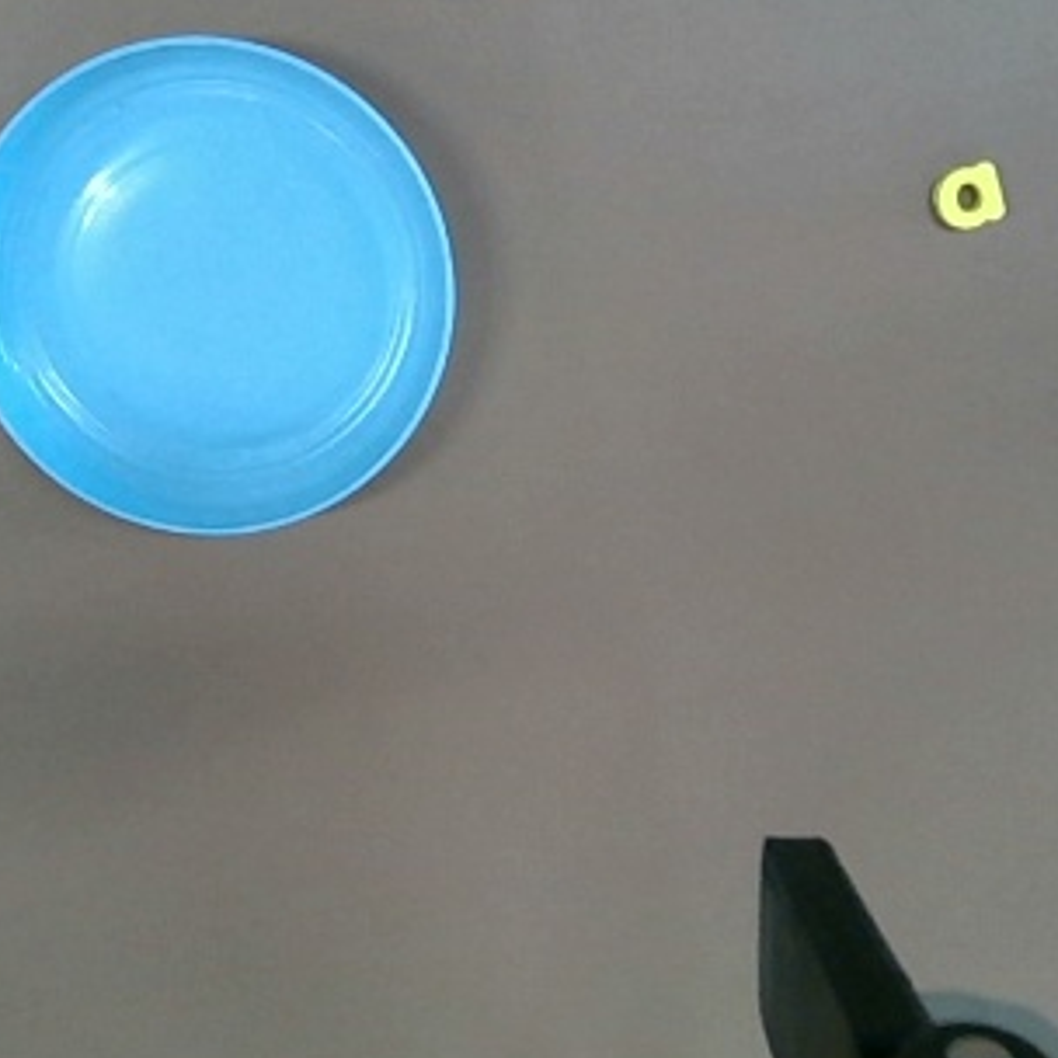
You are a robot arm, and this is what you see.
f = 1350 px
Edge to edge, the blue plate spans 19.8 cm.
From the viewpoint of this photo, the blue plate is 54.6 cm away.
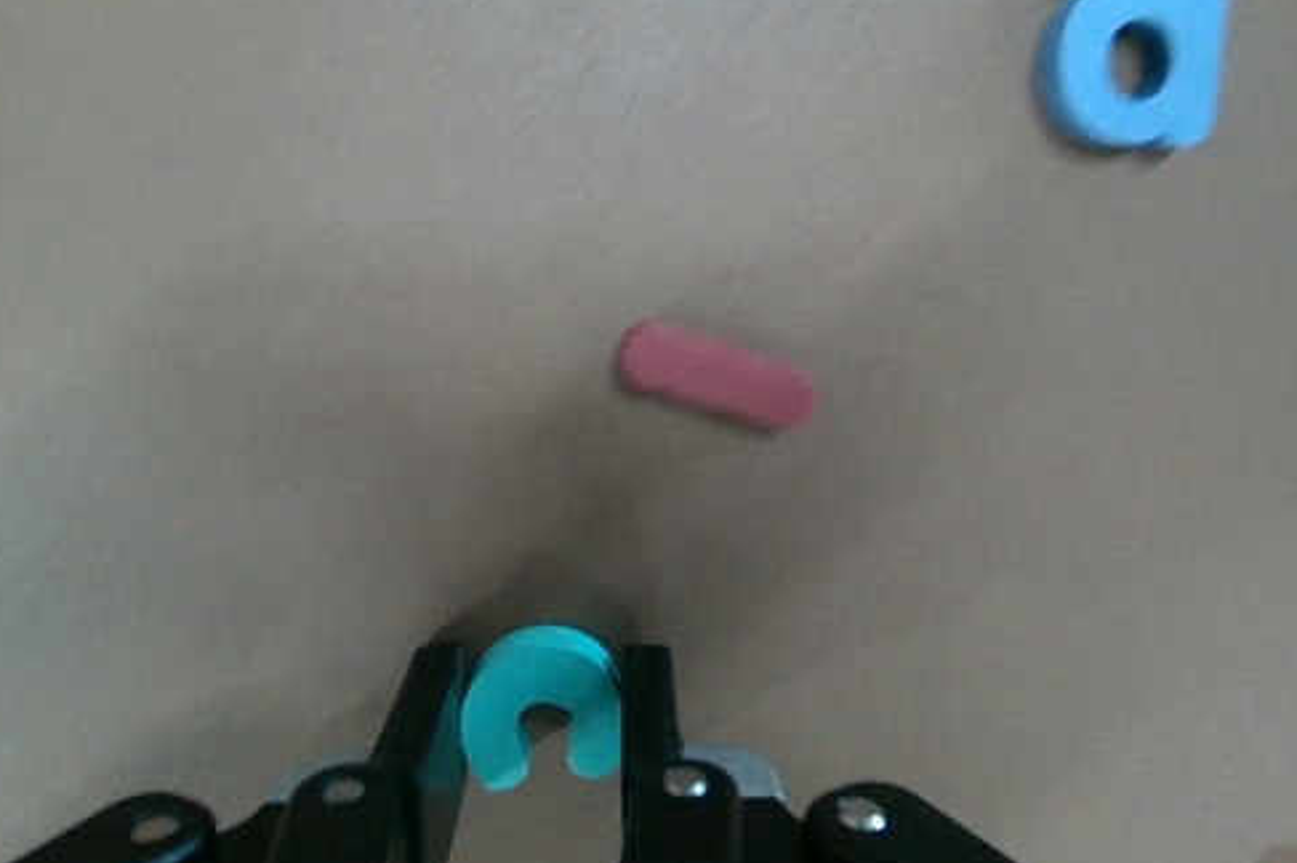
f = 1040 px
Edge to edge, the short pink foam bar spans 1.1 cm.
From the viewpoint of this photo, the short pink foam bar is 15.0 cm away.
